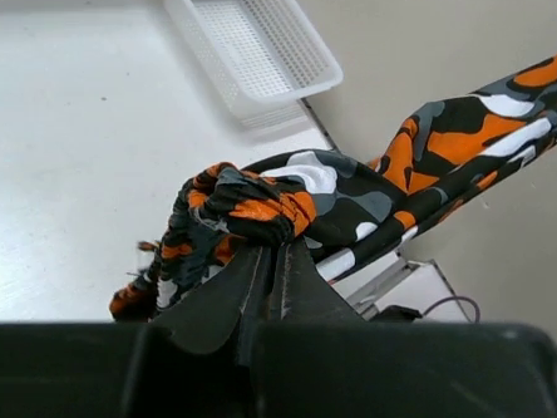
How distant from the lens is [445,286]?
0.972 metres

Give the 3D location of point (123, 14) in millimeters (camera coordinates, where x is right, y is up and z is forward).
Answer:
(-280, 351, 871)

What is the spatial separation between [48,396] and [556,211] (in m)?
0.870

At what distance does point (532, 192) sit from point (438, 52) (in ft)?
0.923

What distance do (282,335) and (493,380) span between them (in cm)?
1.4

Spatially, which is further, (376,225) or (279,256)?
(376,225)

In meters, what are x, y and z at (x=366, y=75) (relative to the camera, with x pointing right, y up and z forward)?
(0.169, 0.255, 0.922)

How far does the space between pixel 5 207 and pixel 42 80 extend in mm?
216

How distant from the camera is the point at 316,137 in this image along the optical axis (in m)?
0.995

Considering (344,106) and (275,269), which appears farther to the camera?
(344,106)

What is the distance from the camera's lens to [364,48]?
2.960ft

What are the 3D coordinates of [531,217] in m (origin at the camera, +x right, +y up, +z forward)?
(0.422, -0.015, 0.801)

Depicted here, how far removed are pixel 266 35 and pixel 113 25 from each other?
1.018 ft

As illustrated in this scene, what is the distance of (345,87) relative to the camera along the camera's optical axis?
3.159 ft

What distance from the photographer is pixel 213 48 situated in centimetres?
82.1

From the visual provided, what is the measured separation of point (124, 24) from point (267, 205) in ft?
2.769

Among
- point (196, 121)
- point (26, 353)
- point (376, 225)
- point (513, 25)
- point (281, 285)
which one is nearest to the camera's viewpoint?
point (26, 353)

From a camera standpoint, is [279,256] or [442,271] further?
[442,271]

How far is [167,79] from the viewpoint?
85.9 centimetres

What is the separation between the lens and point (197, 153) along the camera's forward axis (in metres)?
0.822

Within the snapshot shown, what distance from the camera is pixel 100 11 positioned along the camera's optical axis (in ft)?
2.777

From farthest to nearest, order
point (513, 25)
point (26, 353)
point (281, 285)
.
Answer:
point (513, 25), point (281, 285), point (26, 353)

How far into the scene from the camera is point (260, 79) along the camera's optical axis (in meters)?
0.963
